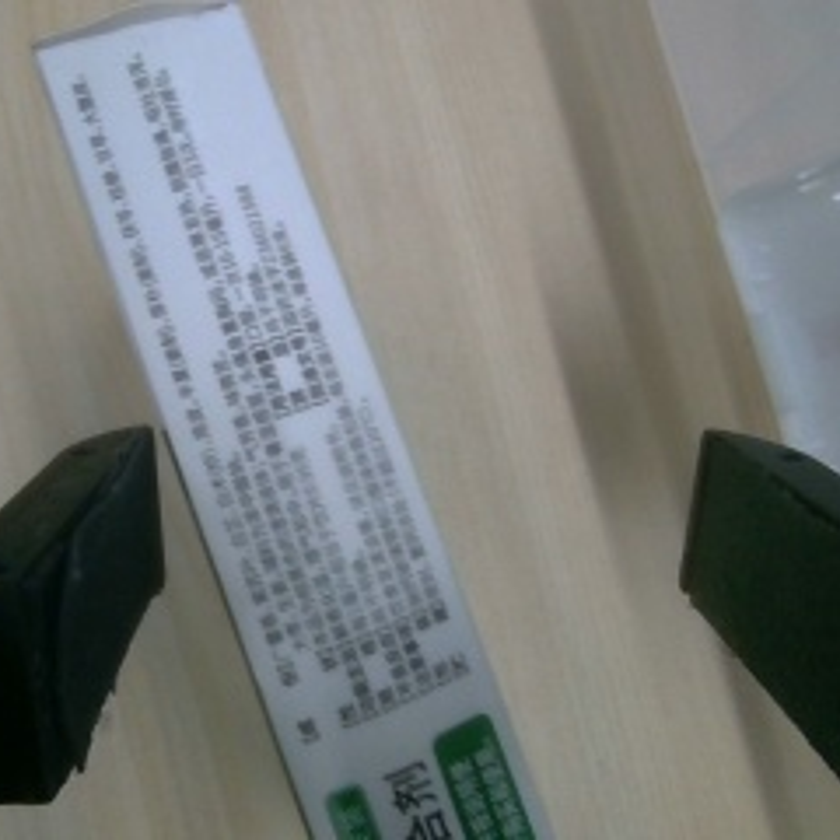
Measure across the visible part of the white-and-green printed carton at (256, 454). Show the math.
True size ≈ 2.7 cm
Edge pixels: (182, 482), (389, 405)
Size in the image = √((389 - 182)² + (482 - 405)²) = 221 px
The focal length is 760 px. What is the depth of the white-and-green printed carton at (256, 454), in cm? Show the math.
Depth = focal length × true size / size in the image = 760 × 2.7 / 221 = 9.3 cm
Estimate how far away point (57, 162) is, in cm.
18.6
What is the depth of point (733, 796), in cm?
19.3
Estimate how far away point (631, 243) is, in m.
0.206
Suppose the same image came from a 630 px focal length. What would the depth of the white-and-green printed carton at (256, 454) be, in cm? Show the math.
Depth = focal length × true size / size in the image = 630 × 2.7 / 221 = 7.7 cm
